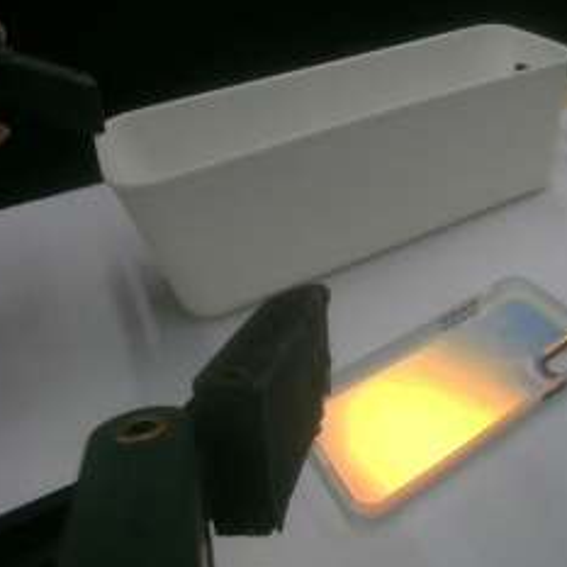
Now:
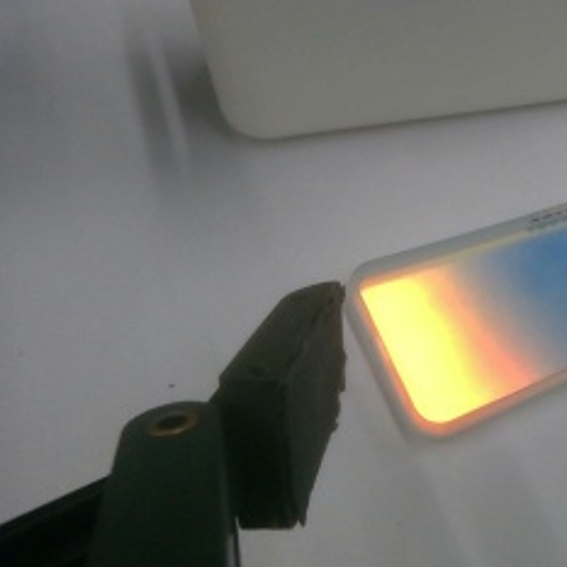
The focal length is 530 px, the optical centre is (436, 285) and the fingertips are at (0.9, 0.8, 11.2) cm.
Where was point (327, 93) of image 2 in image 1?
[255, 267]
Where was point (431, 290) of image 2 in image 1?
[364, 396]
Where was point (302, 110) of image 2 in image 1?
[240, 285]
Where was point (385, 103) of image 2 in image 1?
[306, 261]
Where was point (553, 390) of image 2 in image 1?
[480, 450]
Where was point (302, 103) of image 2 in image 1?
[238, 279]
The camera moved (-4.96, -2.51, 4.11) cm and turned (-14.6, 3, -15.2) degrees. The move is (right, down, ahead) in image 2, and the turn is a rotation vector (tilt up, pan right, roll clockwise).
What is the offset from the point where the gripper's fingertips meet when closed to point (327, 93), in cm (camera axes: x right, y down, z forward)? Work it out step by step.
In image 1: (255, 267)
Lens distortion: small
Corrected for the turn = (255, 267) rotated by (14.6, -3, 15.2) degrees = (243, 72)
Disparity in x = 243 - 327 = -84 px
Pixels from centre = 243 - 436 = -193 px
Depth = (focal length * move right - pixels from centre * move ahead) / disparity = (530 * (-4.96) - (-193) * 4.11) / (-84) = (-2628.8 - (-793.23)) / (-84) = -1835.57 / (-84) = 21.9 cm
Right of the camera = (x - centre x) * depth / focal length = (327 - 436) * 21.9 / 530 = -4.5 cm
Down from the camera = (y - centre y) * depth / focal length = (93 - 285) * 21.9 / 530 = -7.9 cm
Offset = (right, down, depth) - fingertips = (-4.5, -7.9, 21.9) - (0.9, 0.8, 11.2) = (-5.4, -8.7, 10.7) cm
Between the fingers? no
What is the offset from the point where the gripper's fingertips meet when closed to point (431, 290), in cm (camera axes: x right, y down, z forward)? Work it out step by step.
In image 1: (364, 396)
Lens distortion: small
Corrected for the turn = (364, 396) rotated by (14.6, -3, 15.2) degrees = (328, 235)
Disparity in x = 328 - 431 = -103 px
Pixels from centre = 328 - 436 = -108 px
Depth = (focal length * move right - pixels from centre * move ahead) / disparity = (530 * (-4.96) - (-108) * 4.11) / (-103) = (-2628.8 - (-443.88)) / (-103) = -2184.92 / (-103) = 21.2 cm
Right of the camera = (x - centre x) * depth / focal length = (431 - 436) * 21.2 / 530 = -0.2 cm
Down from the camera = (y - centre y) * depth / focal length = (290 - 285) * 21.2 / 530 = 0.2 cm
Offset = (right, down, depth) - fingertips = (-0.2, 0.2, 21.2) - (0.9, 0.8, 11.2) = (-1.1, -0.6, 10.0) cm
Between the fingers? no
